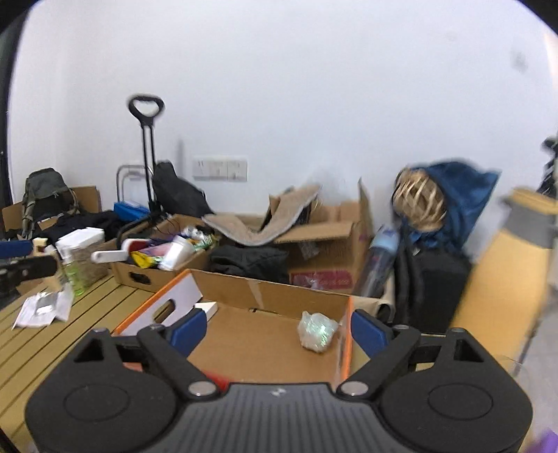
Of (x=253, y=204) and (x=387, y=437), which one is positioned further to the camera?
(x=253, y=204)

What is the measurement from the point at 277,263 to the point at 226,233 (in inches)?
7.13

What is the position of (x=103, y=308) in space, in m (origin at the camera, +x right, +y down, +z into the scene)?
(-0.387, 0.124, 0.464)

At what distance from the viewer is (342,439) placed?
0.039 meters

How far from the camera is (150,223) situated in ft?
2.681

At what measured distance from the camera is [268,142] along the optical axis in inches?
36.64

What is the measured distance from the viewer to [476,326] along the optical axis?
0.276 meters

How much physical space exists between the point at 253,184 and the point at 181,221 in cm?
34.5

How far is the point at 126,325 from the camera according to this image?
1.093 feet

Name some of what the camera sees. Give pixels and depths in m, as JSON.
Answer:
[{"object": "iridescent crinkled bag", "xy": [317, 331], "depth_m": 0.380}]

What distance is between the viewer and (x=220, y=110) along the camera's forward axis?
921 mm

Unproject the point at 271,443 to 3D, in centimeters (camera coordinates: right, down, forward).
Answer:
(-0.2, 3.6, 3.9)

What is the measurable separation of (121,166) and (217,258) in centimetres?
97.0

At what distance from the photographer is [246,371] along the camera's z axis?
0.357 metres

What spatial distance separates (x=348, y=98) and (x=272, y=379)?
899mm

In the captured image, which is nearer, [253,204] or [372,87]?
[372,87]

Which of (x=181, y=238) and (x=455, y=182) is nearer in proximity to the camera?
(x=181, y=238)

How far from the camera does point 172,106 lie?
3.130 ft
